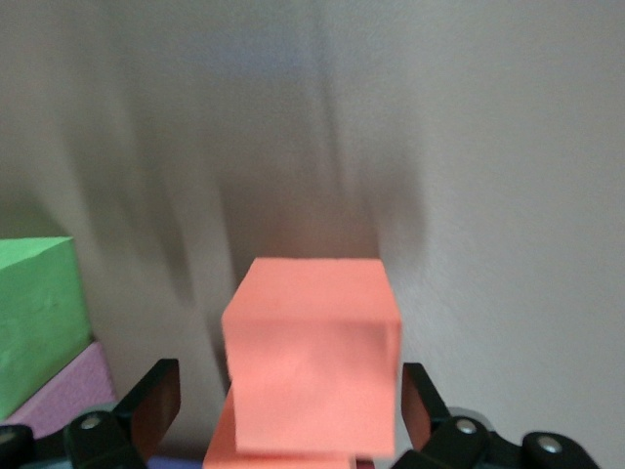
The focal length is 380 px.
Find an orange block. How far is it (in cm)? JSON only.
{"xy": [314, 366], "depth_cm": 12.5}
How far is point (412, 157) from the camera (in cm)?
16.7
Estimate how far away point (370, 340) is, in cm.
12.2
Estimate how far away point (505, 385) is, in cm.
20.1
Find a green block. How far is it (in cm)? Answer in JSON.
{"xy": [34, 313], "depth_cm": 16.4}
